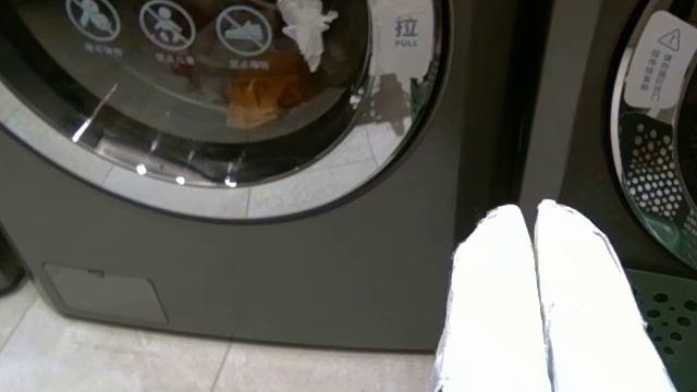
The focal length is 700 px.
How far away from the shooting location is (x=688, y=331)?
81.5 cm

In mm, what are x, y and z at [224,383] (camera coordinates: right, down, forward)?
(-179, 278, 1071)

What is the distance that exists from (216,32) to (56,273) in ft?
1.70

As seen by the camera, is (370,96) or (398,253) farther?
(398,253)

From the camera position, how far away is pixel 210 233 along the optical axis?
943 mm

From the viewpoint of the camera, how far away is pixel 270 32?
73.0 centimetres

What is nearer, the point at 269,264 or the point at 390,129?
the point at 390,129

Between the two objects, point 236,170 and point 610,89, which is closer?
point 610,89

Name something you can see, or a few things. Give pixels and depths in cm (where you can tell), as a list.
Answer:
- glass (166, 23)
- clothes (259, 93): 78.6 cm

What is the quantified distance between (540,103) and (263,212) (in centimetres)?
36.2

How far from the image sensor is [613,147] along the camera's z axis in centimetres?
69.6

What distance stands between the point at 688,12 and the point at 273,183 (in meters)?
0.48

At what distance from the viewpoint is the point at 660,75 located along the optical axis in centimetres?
62.4

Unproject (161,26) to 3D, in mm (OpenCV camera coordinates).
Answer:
(-176, -163, 746)

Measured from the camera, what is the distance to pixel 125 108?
2.749ft

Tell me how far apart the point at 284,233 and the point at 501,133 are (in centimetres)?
30.4

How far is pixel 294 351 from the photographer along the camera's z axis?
110.4cm

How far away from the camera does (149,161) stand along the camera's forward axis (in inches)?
34.29
